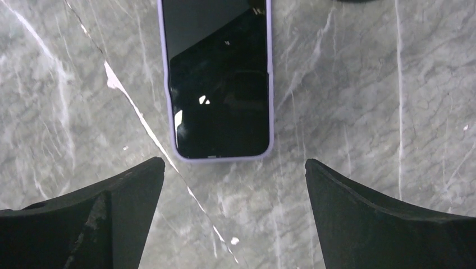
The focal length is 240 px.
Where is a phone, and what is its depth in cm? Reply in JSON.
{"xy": [219, 84], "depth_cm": 17.7}
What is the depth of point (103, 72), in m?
0.183
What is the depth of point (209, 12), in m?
0.169
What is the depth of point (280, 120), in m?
0.186
